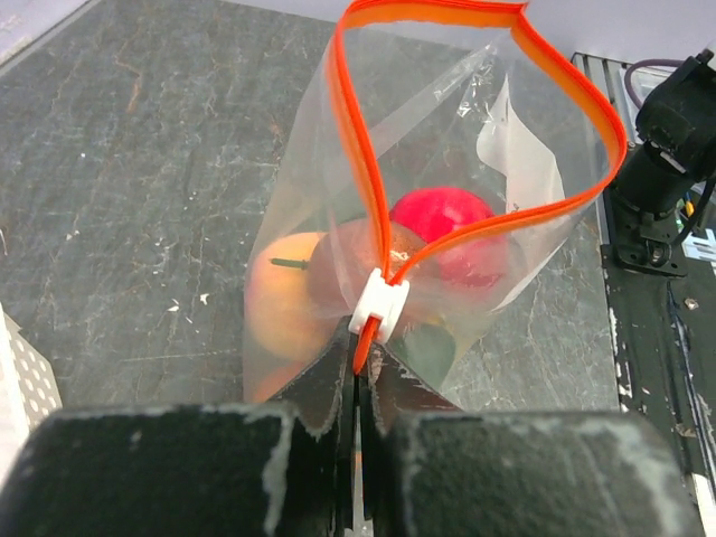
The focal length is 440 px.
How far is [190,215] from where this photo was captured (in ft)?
1.362

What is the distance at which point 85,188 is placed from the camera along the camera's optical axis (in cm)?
42.3

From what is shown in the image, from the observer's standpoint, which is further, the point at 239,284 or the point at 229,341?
the point at 239,284

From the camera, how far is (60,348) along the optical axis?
0.330m

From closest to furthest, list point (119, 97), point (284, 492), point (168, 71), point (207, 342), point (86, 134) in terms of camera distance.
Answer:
point (284, 492) < point (207, 342) < point (86, 134) < point (119, 97) < point (168, 71)

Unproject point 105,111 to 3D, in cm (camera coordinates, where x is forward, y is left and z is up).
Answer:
(49.1, 29.5, 17.8)

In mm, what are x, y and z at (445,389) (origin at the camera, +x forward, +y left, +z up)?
(339, -63, -95)

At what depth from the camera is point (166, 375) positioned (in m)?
0.325

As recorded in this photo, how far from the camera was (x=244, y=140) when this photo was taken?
483 mm

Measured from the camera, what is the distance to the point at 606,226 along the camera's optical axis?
458 mm

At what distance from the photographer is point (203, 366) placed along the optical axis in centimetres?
33.2

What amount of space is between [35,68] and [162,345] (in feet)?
1.404

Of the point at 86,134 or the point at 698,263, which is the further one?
the point at 86,134

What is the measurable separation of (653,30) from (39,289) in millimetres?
816

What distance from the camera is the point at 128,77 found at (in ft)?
1.738

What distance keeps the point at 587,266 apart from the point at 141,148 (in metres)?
0.475

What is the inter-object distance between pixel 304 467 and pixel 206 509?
1.5 centimetres
